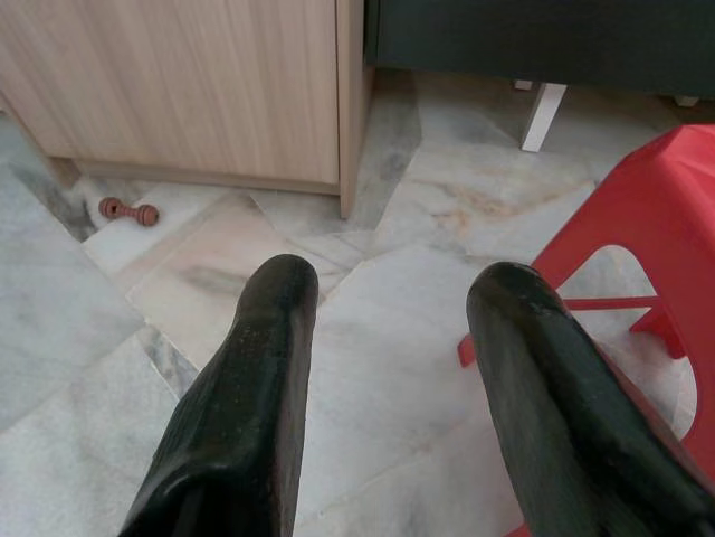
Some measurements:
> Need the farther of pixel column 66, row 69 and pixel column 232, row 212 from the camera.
Pixel column 232, row 212 sits farther back.
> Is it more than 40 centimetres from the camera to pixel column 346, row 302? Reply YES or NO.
YES.
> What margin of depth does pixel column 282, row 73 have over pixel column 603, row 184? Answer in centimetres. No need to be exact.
Looks like 25 centimetres.
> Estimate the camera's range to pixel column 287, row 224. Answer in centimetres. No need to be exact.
Close to 86 centimetres.
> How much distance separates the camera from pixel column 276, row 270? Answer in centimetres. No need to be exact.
Somewhere near 10 centimetres.
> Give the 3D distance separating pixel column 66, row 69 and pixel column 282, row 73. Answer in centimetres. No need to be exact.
approx 33 centimetres
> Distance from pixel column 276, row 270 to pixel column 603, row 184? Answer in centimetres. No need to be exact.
Looks like 38 centimetres.
